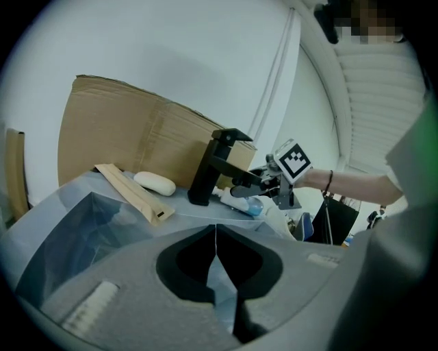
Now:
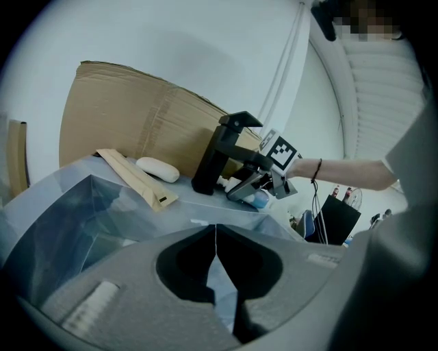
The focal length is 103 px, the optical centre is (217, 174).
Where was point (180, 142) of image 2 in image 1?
[175, 156]
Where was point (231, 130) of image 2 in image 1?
[223, 144]
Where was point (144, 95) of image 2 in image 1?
[139, 111]
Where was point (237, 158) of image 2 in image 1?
[227, 174]
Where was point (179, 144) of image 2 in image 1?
[175, 158]
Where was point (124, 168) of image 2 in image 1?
[122, 184]
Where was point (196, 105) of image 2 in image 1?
[189, 119]
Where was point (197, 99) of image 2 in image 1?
[190, 113]
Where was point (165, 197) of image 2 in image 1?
[163, 212]
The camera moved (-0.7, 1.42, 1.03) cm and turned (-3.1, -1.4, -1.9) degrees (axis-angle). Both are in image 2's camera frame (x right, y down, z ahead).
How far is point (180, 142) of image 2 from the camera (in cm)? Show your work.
Match in image 1: (175, 156)
Lens distortion: small
With the camera's turn undone = (175, 156) rotated by (3.1, 1.4, 1.9) degrees = (178, 149)
Parallax in y = 149 − 142 = 7 px, too small to triangulate
Depth by eye ≈ 23.8 cm
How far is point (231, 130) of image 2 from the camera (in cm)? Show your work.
Match in image 1: (223, 144)
Lens distortion: small
With the camera's turn undone = (223, 144) rotated by (3.1, 1.4, 1.9) degrees = (227, 138)
Parallax in y = 138 − 130 = 8 px, too small to triangulate
Depth by eye ≈ 19.3 cm
